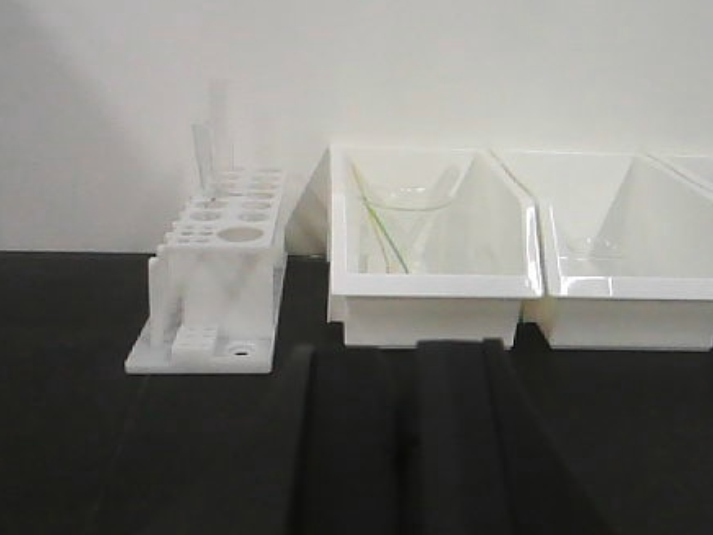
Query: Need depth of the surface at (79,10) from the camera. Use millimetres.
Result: That's 714 mm.
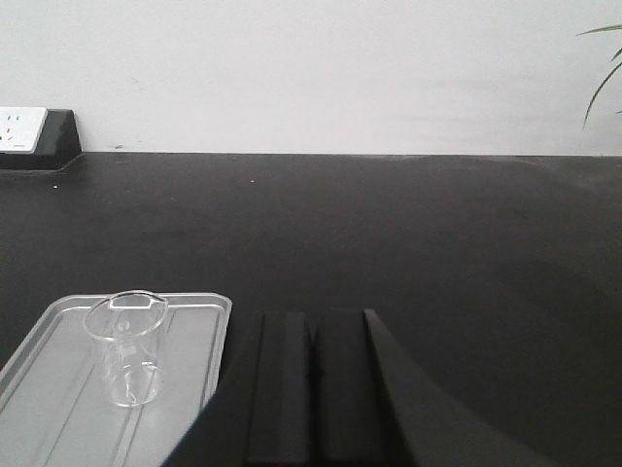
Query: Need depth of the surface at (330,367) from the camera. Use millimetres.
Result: That's 91 mm.
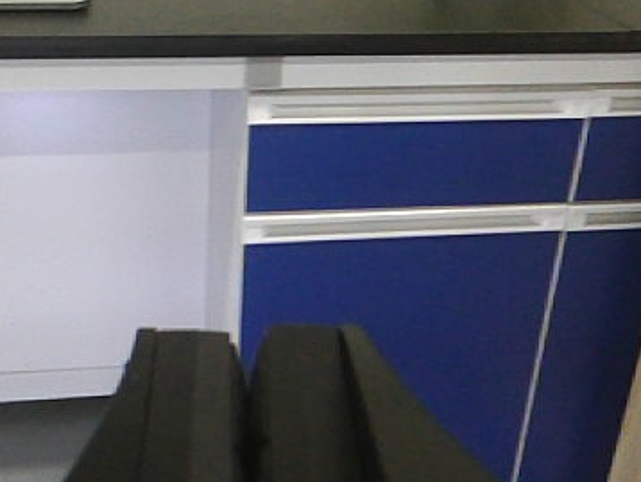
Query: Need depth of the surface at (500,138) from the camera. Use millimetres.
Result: That's 1054 mm.
